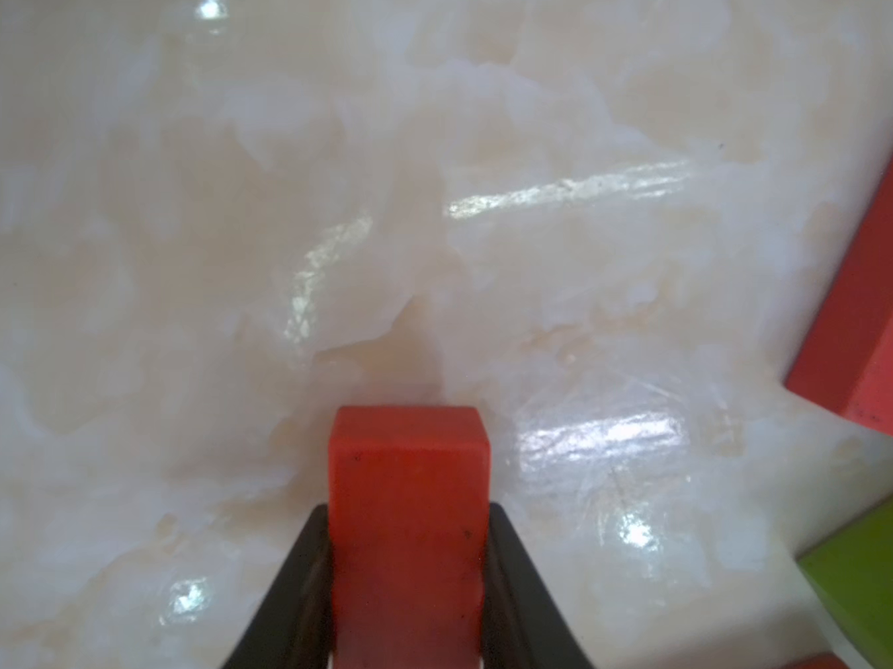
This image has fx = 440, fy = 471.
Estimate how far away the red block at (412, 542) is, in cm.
8.0
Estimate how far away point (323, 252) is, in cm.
9.9
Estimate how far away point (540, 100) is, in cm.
9.3
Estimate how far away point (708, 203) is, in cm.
9.5
